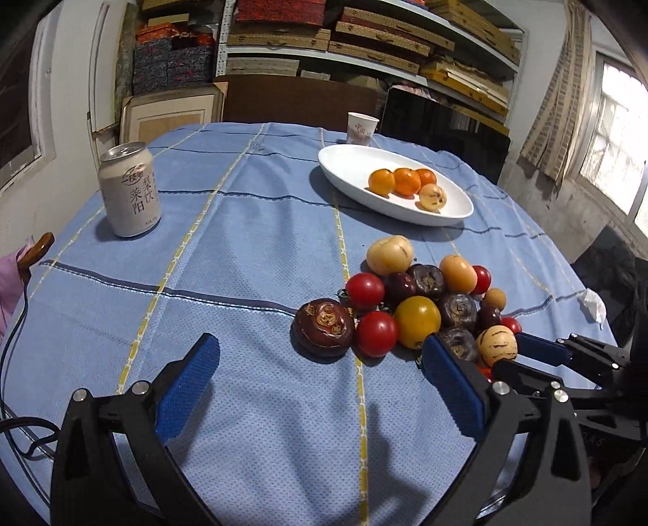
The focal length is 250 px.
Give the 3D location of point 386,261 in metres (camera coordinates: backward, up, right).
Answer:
(-0.205, 0.004, 0.055)

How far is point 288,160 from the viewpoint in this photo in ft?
1.32

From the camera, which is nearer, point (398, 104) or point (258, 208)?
point (258, 208)

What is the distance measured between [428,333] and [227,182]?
0.30 meters

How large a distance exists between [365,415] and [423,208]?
29.4cm

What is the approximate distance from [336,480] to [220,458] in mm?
64

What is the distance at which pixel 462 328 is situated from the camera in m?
0.17

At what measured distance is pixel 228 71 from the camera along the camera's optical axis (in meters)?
0.97

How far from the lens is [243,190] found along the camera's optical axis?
303 mm

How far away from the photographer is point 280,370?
5.81 inches

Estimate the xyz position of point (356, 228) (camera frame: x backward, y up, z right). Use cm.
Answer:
(-27.8, 4.3, 4.0)

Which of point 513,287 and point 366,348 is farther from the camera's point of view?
point 513,287

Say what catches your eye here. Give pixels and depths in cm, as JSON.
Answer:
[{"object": "red tomato", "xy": [377, 334], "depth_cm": 15.3}, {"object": "dark wrinkled fruit", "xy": [324, 326], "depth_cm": 15.5}]

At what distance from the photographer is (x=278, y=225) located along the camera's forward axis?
259 mm

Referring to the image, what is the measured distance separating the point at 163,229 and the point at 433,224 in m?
0.31

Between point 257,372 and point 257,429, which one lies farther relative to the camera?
point 257,372

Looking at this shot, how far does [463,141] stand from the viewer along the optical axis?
48.35 inches

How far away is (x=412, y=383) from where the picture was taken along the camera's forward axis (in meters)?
0.15
